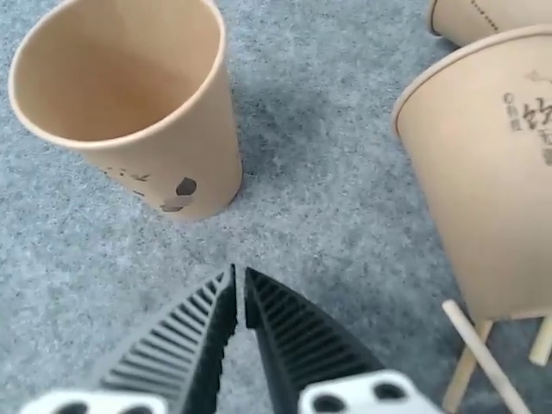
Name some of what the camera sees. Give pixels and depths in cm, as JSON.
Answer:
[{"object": "upright cup", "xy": [130, 113], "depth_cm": 16.6}]

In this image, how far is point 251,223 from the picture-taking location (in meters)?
0.167

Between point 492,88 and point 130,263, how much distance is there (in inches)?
5.88

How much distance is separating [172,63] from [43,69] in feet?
0.147

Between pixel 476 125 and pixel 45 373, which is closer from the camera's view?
pixel 476 125

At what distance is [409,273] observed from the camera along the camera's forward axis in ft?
0.497

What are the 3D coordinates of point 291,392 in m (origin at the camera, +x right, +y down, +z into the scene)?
(0.003, 0.036, 0.076)

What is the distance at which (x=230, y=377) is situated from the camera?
0.481 ft

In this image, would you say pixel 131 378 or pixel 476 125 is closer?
pixel 131 378

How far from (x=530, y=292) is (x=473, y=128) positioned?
0.049 m

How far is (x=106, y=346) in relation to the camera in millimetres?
158

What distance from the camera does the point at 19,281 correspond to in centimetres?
17.3

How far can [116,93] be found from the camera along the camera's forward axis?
0.154 meters

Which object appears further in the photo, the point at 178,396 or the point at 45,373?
the point at 45,373

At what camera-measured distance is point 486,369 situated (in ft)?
0.424

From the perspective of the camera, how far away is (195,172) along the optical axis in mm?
135

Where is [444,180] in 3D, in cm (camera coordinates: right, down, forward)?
(5.5, -0.9, 12.5)

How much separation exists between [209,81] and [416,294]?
10.7 cm
